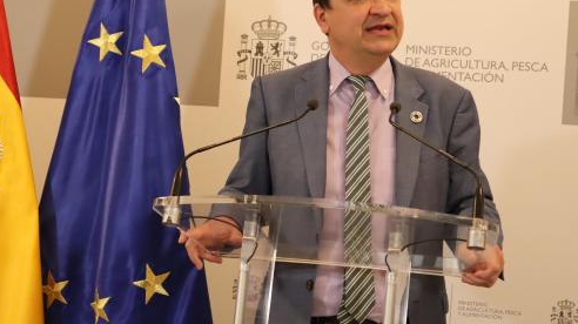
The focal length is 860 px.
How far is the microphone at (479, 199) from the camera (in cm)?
188.5
